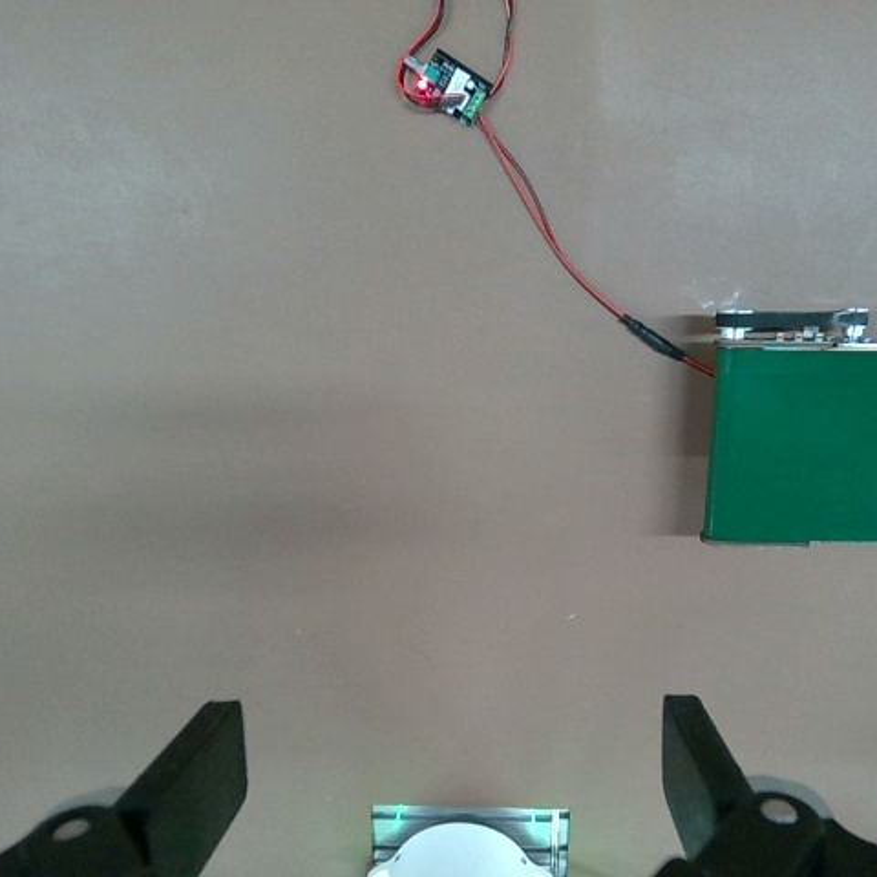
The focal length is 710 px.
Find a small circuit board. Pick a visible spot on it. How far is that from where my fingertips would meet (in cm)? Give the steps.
Where the fingertips would meet: pixel (458, 714), depth ≈ 16.4 cm
Small circuit board: pixel (457, 92), depth ≈ 52.5 cm
Forward = object depth − fingertip depth = 52.5 − 16.4 = 36.1 cm
Right of the fingertips ≈ -2.3 cm
Down from the fingertips ≈ -32.7 cm
Total distance = √(forward² + right² + down²) = √(36.1² + (-2.3)² + (-32.7)²) = 48.8 cm
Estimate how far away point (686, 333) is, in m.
0.58
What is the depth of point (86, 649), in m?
0.66
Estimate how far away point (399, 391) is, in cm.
59.3
